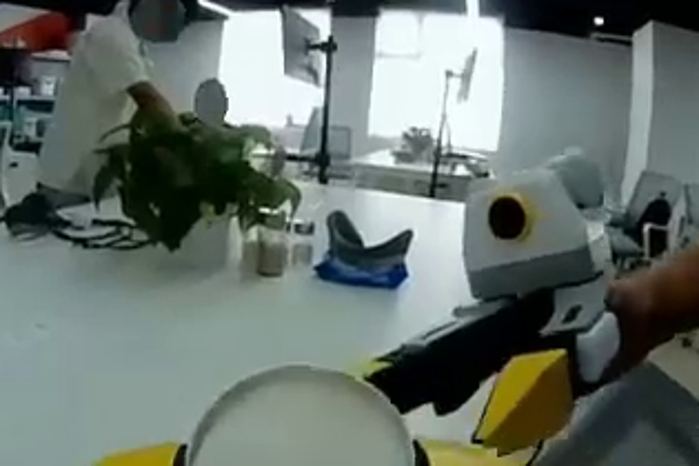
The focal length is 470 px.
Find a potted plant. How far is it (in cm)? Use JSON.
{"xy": [187, 180], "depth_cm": 78.6}
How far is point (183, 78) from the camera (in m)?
6.301
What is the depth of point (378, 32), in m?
5.680
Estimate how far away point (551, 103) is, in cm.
498.9
